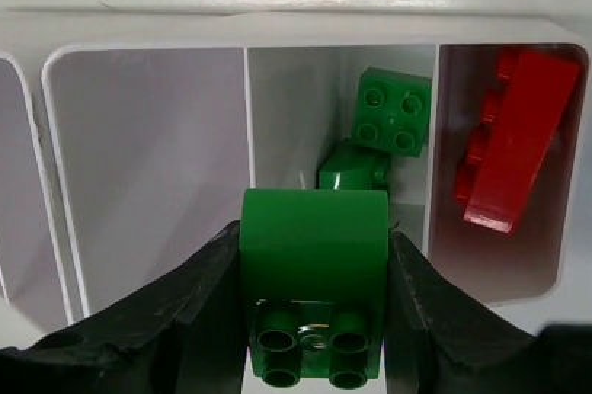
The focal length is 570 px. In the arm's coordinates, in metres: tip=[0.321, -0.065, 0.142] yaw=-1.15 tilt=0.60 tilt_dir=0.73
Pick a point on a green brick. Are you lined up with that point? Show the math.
Green brick: pixel (393, 101)
Going straight down, the gripper lands at: (317, 239)
Error right in the picture: about 0.006 m
Error up in the picture: about 0.017 m
Picture right, in the arm's axes = (cos(yaw), sin(yaw)) = (cos(-1.15), sin(-1.15)) = (0.408, -0.913)
Picture up, in the arm's axes = (-sin(yaw), cos(yaw)) = (0.913, 0.408)
Move = error right * picture right + error up * picture up = 0.006 * (0.408, -0.913) + 0.017 * (0.913, 0.408) = (0.018, 0.001) m
Goal = tip + move = (0.321, -0.065) + (0.018, 0.001) = (0.339, -0.064) m
Distance to move = sqrt(0.018^2 + 0.001^2) = 0.018 m
Lined up (within 0.02 m)? 0.018 < 0.02, so yes
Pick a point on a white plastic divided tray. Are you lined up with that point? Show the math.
White plastic divided tray: pixel (76, 147)
Going straight down, the gripper lands at: (317, 239)
Error right in the picture: about -0.069 m
Error up in the picture: about 0.020 m
Picture right, in the arm's axes = (cos(yaw), sin(yaw)) = (cos(-1.15), sin(-1.15)) = (0.408, -0.913)
Picture up, in the arm's axes = (-sin(yaw), cos(yaw)) = (0.913, 0.408)
Move = error right * picture right + error up * picture up = -0.069 * (0.408, -0.913) + 0.020 * (0.913, 0.408) = (-0.010, 0.071) m
Goal = tip + move = (0.321, -0.065) + (-0.010, 0.071) = (0.311, 0.006) m
Distance to move = sqrt((-0.010)^2 + 0.071^2) = 0.072 m
Lined up (within 0.02 m)? 0.072 >= 0.02, so no
